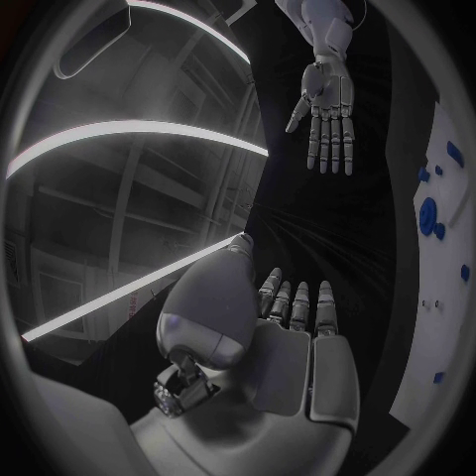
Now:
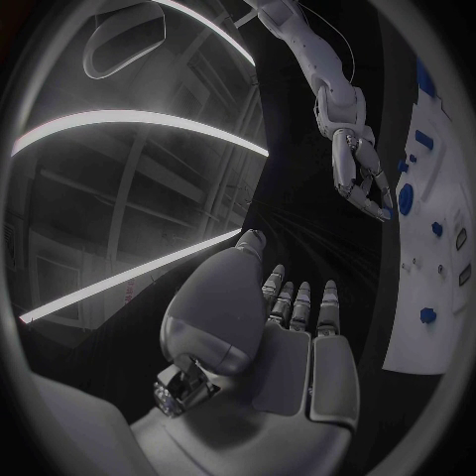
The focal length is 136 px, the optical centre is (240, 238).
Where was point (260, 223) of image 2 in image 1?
[260, 226]
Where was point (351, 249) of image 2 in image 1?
[359, 251]
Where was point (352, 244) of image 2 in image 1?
[360, 246]
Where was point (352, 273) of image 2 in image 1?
[360, 277]
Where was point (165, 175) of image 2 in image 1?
[163, 182]
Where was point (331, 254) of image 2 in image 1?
[338, 258]
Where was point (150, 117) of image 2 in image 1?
[143, 125]
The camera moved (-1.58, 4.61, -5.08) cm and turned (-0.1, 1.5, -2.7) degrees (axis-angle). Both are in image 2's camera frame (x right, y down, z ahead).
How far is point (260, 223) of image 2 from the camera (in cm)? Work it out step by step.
In image 1: (260, 226)
Lens distortion: small
Without the rotation = (260, 226) rotated by (0.1, -1.5, 2.7) degrees = (257, 227)
Disparity in y = 227 - 223 = 4 px, too small to triangulate
Depth by eye ≈ 146.1 cm
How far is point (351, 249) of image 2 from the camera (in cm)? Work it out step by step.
In image 1: (359, 251)
Lens distortion: too large to triangulate
Depth by eye ≈ 80.5 cm
